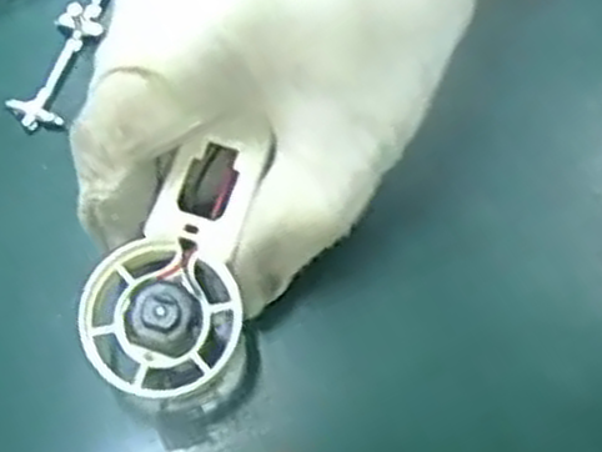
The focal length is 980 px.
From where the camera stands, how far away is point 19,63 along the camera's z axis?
11.79 inches

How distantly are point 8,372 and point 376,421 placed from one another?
0.102 m

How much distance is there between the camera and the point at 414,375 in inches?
10.52

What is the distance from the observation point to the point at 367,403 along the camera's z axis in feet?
0.867

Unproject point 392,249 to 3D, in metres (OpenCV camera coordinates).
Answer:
(0.025, 0.006, 0.276)

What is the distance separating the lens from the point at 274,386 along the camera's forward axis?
26.2 centimetres

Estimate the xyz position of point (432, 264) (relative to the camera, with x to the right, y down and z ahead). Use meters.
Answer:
(0.036, 0.010, 0.276)

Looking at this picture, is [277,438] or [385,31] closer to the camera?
[385,31]

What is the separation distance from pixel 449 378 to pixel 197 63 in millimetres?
110

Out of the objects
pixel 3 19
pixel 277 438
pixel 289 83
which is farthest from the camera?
pixel 3 19

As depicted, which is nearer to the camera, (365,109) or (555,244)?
(365,109)

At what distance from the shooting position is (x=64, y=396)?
26.9 cm

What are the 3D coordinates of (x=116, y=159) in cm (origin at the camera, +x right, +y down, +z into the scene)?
(-4.4, -1.6, 23.1)

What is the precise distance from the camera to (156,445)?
0.845 feet

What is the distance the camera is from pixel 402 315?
0.271 meters

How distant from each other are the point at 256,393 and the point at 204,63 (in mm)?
91

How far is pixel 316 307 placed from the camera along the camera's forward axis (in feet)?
0.881

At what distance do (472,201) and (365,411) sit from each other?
6.8cm

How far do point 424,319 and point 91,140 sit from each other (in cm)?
10.3

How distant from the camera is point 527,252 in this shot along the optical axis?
0.920ft

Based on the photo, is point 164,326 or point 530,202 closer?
point 164,326

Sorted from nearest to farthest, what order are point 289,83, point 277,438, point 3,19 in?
point 289,83 → point 277,438 → point 3,19

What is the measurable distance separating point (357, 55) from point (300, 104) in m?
0.018
